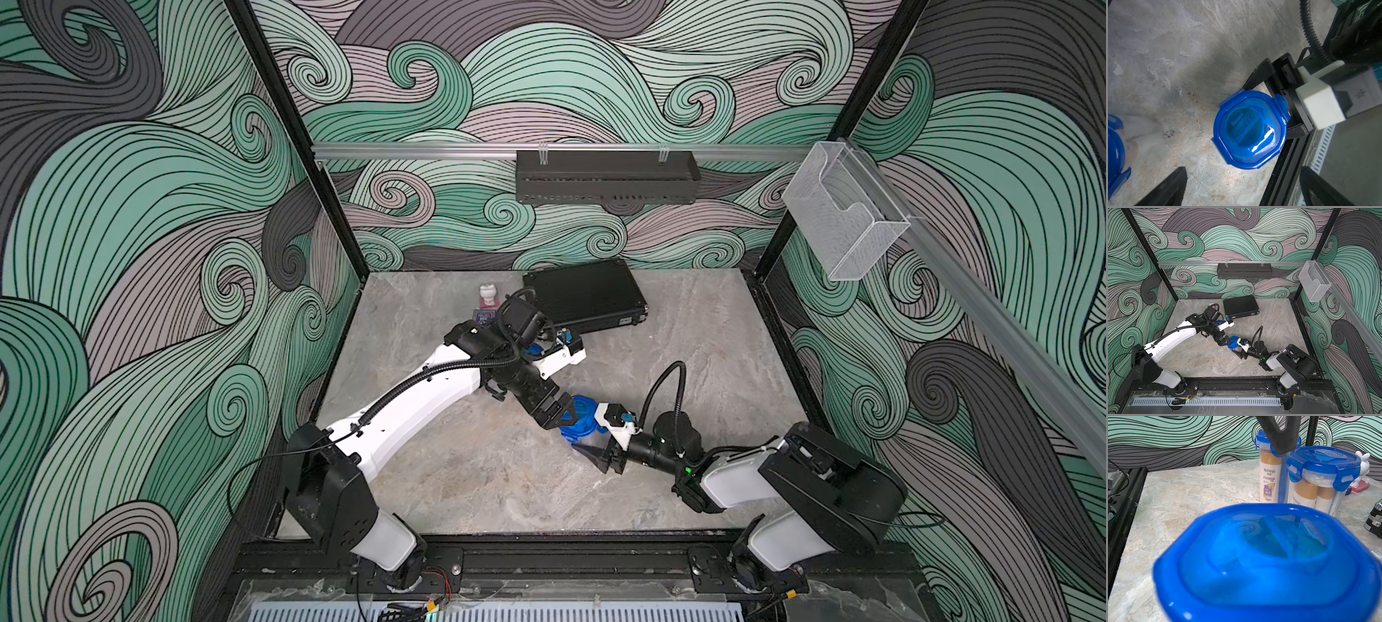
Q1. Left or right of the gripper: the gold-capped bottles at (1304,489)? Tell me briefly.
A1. It's right for the gold-capped bottles at (1304,489).

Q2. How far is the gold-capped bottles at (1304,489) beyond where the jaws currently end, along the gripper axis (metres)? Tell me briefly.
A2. 0.131 meters along the approach axis.

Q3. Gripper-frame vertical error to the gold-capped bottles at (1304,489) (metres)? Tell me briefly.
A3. I'd say 0.042 meters up.

